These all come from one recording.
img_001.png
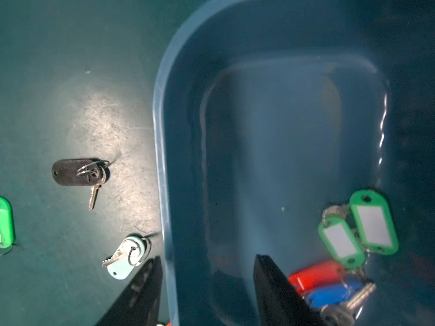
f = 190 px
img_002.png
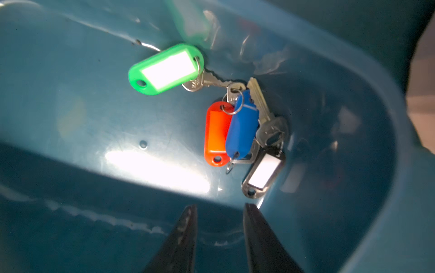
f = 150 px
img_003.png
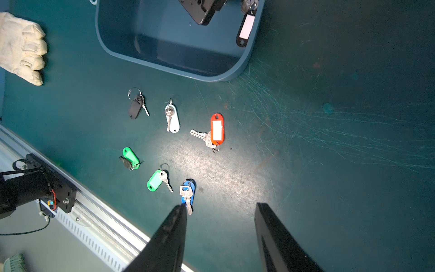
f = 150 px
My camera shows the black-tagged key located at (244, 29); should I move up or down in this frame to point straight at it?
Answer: up
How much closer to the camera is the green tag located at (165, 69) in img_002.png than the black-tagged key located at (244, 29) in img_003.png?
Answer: 129 millimetres
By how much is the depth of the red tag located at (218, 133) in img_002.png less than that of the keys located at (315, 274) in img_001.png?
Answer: 52 millimetres
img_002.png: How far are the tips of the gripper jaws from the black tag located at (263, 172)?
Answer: 48 millimetres
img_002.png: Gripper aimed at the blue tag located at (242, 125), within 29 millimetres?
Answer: nope
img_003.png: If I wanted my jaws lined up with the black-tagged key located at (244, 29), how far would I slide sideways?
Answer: right by 35 millimetres
